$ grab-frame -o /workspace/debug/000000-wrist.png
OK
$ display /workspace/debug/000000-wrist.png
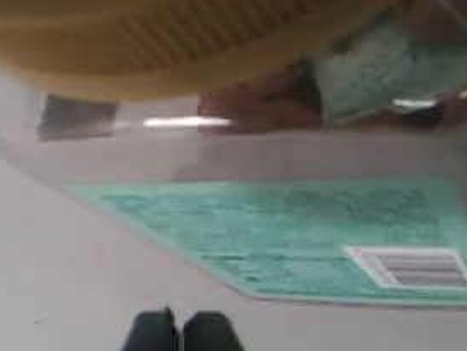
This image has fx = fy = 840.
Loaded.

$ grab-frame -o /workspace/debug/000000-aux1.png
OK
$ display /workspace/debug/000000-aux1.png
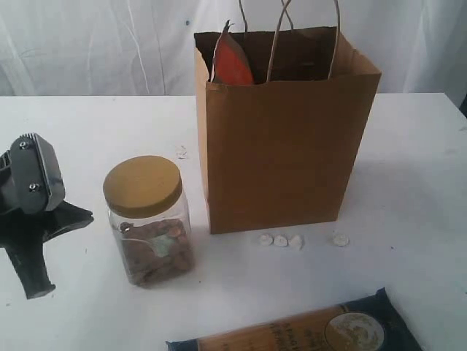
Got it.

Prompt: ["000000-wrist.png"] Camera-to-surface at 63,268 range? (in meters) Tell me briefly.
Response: Somewhere near 0.272 meters.

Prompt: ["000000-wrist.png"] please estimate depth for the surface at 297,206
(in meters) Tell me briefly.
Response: Roughly 0.142 meters.

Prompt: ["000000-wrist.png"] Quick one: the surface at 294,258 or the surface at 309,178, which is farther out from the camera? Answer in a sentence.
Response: The surface at 294,258 lies farther out.

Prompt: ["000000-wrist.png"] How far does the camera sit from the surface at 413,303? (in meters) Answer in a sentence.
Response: It's about 0.213 meters away.

